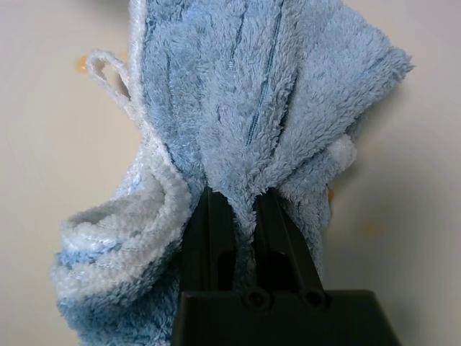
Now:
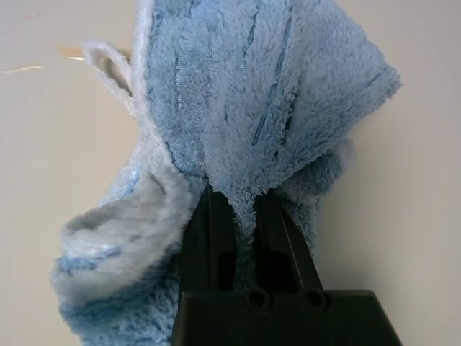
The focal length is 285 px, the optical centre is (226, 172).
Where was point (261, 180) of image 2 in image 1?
moved
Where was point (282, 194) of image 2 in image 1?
moved
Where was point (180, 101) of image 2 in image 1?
moved
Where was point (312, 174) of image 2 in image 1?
moved
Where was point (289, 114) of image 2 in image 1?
moved
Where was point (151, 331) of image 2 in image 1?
moved
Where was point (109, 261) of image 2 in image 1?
moved
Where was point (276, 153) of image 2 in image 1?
moved
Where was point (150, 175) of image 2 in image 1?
moved
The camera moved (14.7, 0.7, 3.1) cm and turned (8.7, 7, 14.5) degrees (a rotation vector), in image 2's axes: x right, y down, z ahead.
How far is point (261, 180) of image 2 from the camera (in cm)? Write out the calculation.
Same point in image 1: it moved, so can't triangulate
Estimated depth ≈ 11.0 cm
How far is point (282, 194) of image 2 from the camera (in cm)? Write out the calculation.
Same point in image 1: it moved, so can't triangulate
Estimated depth ≈ 11.9 cm
